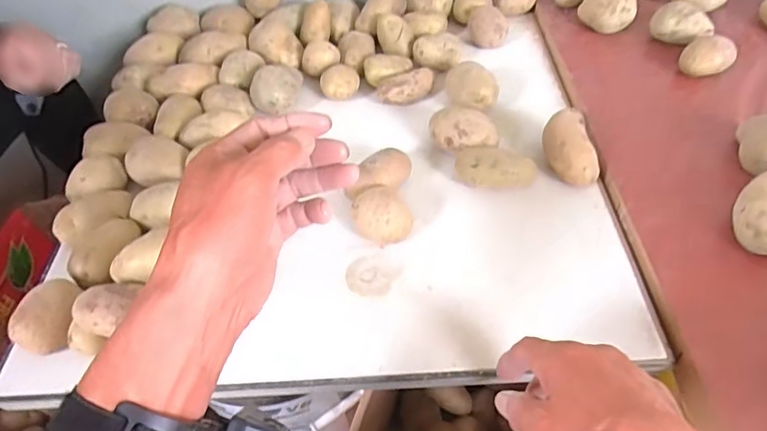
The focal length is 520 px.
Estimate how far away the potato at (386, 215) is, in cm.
52.3
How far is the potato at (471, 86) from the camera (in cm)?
63.4
